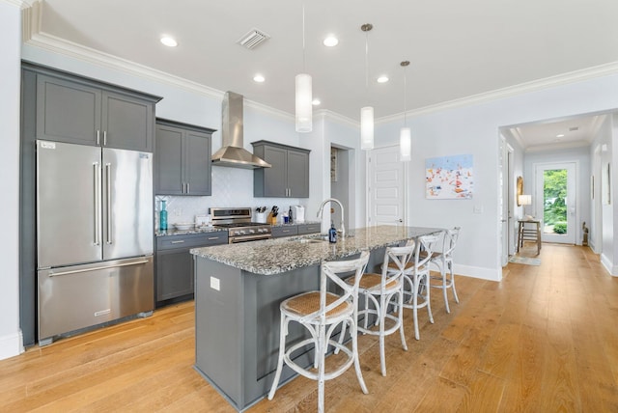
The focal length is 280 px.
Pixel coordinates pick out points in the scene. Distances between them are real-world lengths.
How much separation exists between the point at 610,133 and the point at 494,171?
2.25 m

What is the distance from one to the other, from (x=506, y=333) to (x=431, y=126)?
11.8ft

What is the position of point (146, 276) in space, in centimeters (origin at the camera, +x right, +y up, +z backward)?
(-179, -77, -306)

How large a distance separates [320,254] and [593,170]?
337 inches

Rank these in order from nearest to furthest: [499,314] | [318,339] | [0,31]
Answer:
1. [318,339]
2. [0,31]
3. [499,314]

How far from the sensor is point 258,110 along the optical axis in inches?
193

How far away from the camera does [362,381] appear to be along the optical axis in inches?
72.0

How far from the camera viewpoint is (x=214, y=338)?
74.1 inches

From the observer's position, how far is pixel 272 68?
3.56 m

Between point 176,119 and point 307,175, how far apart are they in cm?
247

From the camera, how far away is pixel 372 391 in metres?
1.87

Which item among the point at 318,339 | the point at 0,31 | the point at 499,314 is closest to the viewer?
the point at 318,339

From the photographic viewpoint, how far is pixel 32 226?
96.4 inches

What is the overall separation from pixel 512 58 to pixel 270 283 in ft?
12.6

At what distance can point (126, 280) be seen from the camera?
9.61 feet

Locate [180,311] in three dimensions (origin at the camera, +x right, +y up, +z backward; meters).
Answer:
(-1.53, -1.24, -3.28)

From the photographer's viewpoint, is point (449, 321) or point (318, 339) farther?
point (449, 321)

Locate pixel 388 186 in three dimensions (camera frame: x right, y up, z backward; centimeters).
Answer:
(162, 40, -564)

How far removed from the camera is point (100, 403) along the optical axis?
1.75 m

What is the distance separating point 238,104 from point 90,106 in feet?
6.81

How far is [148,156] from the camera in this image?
121 inches

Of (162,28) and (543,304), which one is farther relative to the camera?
(543,304)

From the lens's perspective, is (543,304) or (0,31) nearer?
(0,31)
